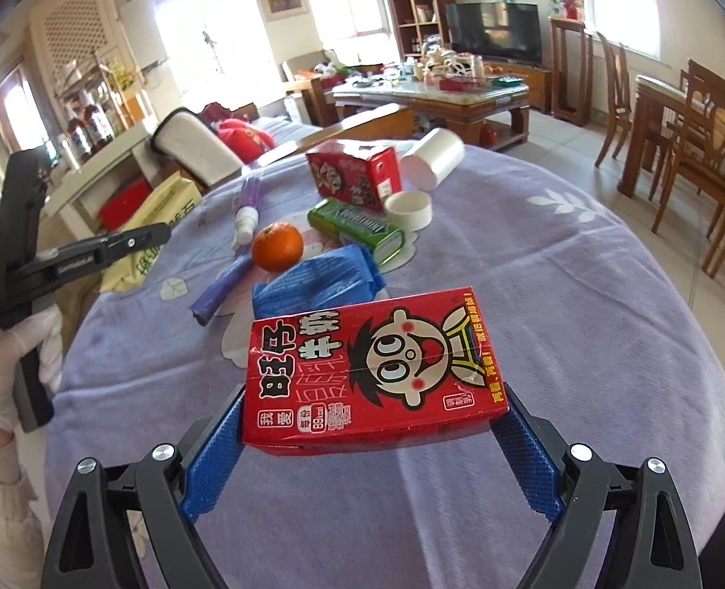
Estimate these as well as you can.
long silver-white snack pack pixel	Not in frame
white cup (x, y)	x=431, y=159
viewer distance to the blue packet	0.181 metres
